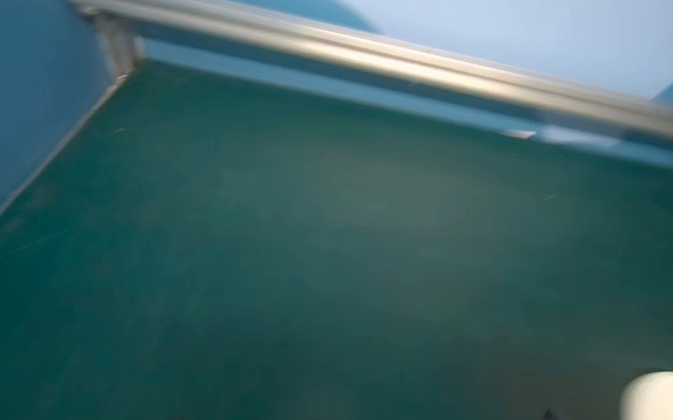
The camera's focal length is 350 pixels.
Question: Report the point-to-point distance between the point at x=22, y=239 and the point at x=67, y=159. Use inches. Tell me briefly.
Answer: The Euclidean distance from the point at x=22, y=239 to the point at x=67, y=159 measures 3.5 inches.

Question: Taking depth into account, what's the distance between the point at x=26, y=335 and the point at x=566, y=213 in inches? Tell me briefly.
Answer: Between the point at x=26, y=335 and the point at x=566, y=213, the distance is 20.6 inches.

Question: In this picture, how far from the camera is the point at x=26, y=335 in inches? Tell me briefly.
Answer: The point at x=26, y=335 has a depth from the camera of 10.1 inches.

